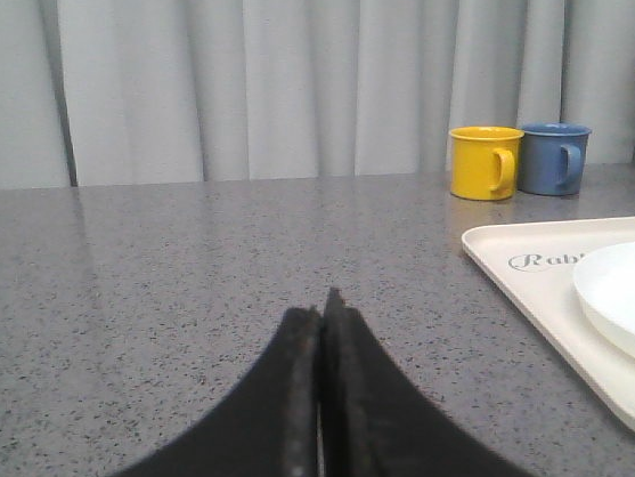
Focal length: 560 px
* **the surface at (469, 407) vs the surface at (563, 188) farther:** surface at (563, 188)
* **nearest to cam (the surface at (71, 15)|the surface at (574, 252)):** surface at (574, 252)
* **which farther the surface at (489, 193) vs the surface at (585, 97):** surface at (585, 97)
* **the surface at (268, 128) range from camera (centimetres):** 68.8
* **Distance (the surface at (268, 128), the surface at (563, 188)) (centimetres):** 34.7
* **spatial distance the surface at (469, 407) to the surface at (574, 252) (centimetres):** 22.6
